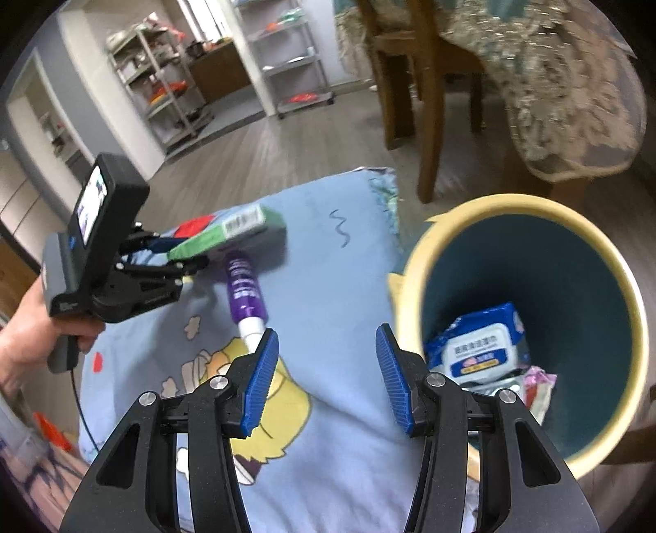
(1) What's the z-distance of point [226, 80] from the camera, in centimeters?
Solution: The camera is 238.4 cm from point [226, 80].
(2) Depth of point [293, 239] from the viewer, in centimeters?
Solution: 28.2 cm from the camera.
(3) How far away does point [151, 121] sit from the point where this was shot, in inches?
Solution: That's 61.5 in.
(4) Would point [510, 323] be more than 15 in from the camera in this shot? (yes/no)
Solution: No.
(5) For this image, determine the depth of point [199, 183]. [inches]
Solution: It's about 42.3 in away.
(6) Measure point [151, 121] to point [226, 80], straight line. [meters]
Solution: About 1.425 m.
